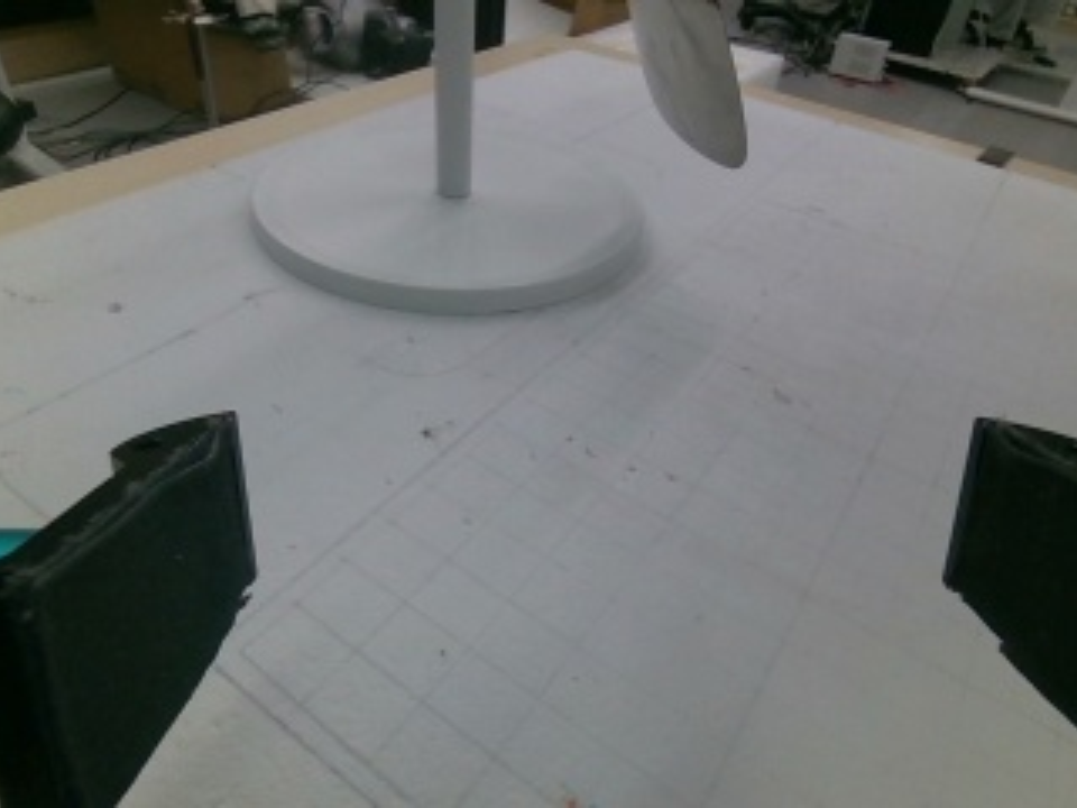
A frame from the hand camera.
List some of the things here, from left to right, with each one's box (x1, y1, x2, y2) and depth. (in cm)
1. cardboard box: [94, 0, 293, 121], 206.0 cm
2. white round base stand: [252, 131, 643, 313], 36.7 cm

